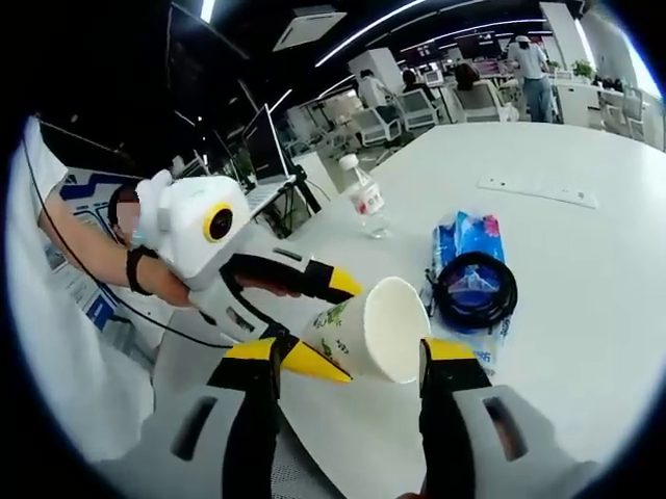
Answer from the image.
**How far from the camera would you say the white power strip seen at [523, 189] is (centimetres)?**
33.4cm.

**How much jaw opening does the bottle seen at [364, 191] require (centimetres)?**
5.7cm.

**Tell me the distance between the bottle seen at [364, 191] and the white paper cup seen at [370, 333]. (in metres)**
0.312m.

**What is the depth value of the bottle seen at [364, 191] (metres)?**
0.388m.

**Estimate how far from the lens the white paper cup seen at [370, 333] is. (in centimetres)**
11.1cm.

